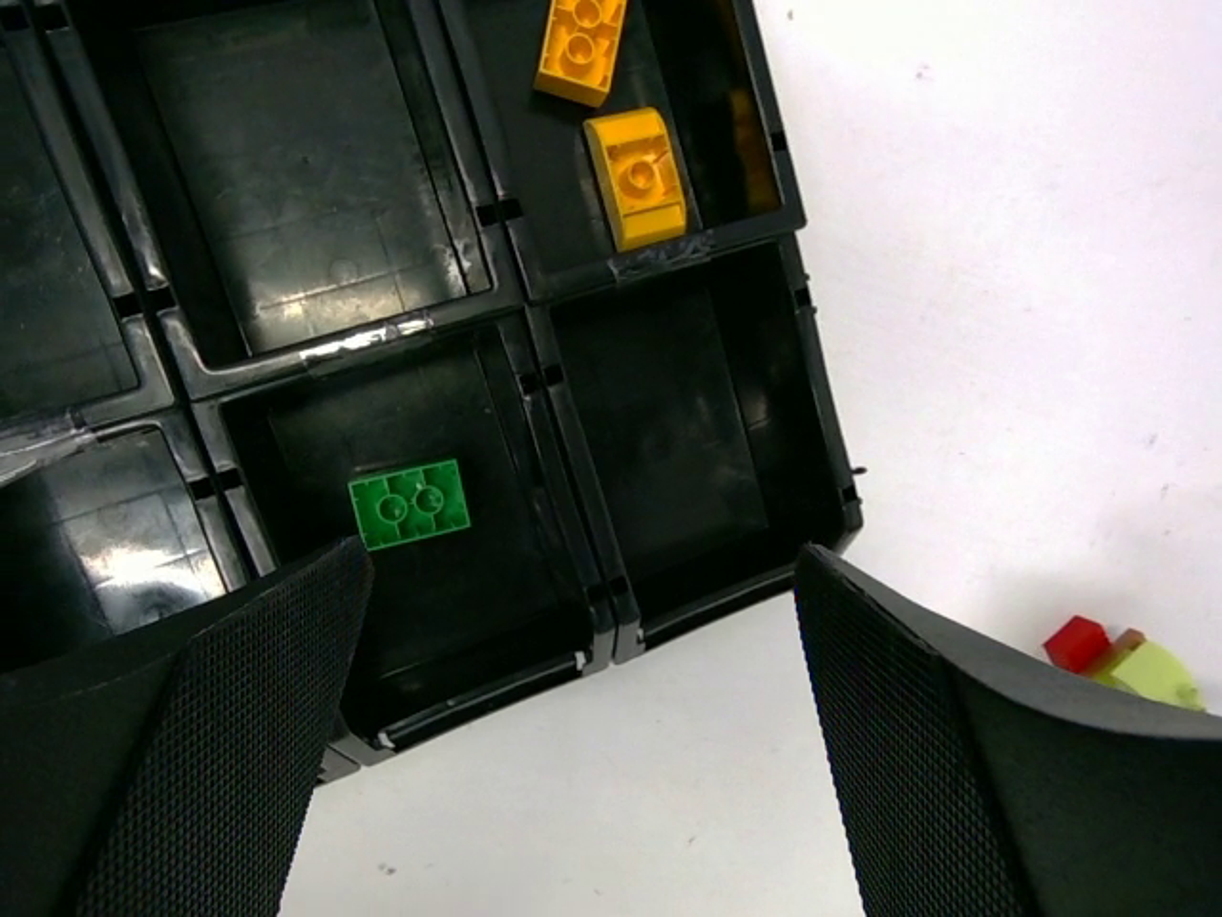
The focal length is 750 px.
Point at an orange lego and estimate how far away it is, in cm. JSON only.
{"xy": [583, 27], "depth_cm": 32.7}
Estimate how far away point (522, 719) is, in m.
0.382
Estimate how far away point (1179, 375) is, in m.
0.473
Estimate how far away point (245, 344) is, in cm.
31.9
